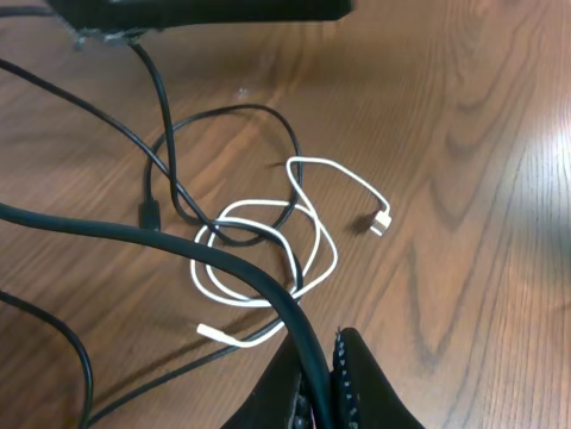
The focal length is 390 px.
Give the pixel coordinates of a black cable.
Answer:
(180, 248)

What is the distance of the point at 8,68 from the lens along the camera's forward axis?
1.326 feet

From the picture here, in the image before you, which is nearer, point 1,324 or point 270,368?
point 270,368

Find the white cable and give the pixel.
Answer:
(361, 182)

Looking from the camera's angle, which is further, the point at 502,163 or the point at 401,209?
the point at 502,163

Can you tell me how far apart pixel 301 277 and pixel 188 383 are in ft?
0.38

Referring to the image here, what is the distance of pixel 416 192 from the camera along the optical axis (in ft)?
1.27

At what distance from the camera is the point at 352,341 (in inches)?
3.25

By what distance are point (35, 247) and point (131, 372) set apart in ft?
0.42

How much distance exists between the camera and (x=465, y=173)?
0.41 m

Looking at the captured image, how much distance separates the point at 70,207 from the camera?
1.111 ft

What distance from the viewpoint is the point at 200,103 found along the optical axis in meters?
0.41

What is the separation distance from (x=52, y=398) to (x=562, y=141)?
58.0cm

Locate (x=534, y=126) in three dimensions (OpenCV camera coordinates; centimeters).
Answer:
(32.0, -11.3, 46.4)

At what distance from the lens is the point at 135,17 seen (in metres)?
0.11

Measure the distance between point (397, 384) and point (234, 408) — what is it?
123 millimetres

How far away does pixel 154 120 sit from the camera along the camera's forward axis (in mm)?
396

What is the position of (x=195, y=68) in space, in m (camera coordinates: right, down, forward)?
(-0.098, -0.162, 0.440)

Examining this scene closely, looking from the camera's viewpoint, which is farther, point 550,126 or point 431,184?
point 550,126
